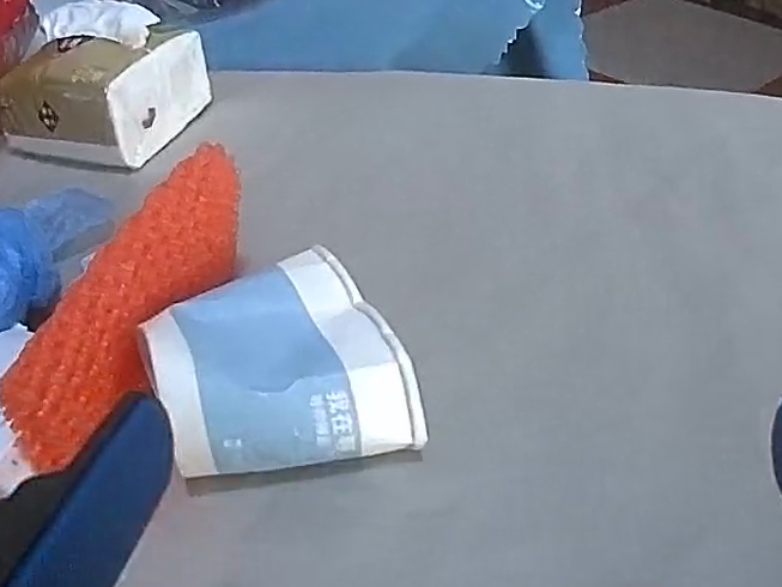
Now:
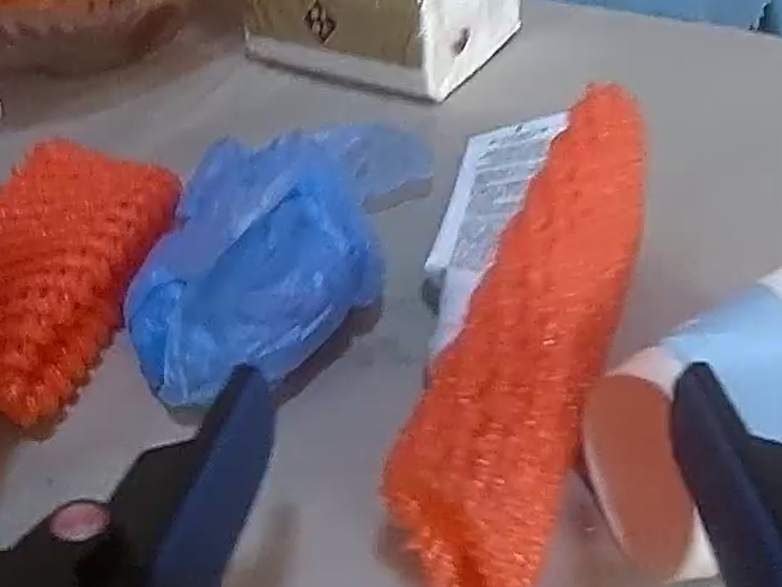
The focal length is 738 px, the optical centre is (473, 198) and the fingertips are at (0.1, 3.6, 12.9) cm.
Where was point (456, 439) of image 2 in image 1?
[35, 373]
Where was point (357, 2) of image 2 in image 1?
[69, 98]
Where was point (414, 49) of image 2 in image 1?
[110, 130]
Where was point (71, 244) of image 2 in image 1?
out of view
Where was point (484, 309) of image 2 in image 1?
[71, 300]
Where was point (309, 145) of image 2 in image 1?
[12, 207]
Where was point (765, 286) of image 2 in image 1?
[278, 267]
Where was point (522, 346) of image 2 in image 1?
[90, 320]
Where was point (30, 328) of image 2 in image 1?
out of view
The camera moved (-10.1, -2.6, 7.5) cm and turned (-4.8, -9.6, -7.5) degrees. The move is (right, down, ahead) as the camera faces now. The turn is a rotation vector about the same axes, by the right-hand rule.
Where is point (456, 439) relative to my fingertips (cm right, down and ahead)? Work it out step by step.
Same point in image 1: (35, 373)
Lens distortion: too large to triangulate
Depth ~ 13.9 cm
Right of the camera ~ -0.3 cm
Down from the camera ~ 4.7 cm
From the fingertips = (right, down, depth) - fingertips = (-0.3, 4.7, 13.9) - (0.1, 3.6, 12.9) = (-0.4, 1.1, 1.0) cm
Between the fingers? maybe
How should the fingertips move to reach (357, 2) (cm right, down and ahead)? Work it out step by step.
Same point in image 1: (69, 98)
Lens distortion: too large to triangulate
Depth ~ 31.9 cm
Right of the camera ~ -5.2 cm
Down from the camera ~ -8.7 cm
From the fingertips = (right, down, depth) - fingertips = (-5.2, -8.7, 31.9) - (0.1, 3.6, 12.9) = (-5.3, -12.3, 19.0) cm
Between the fingers? no
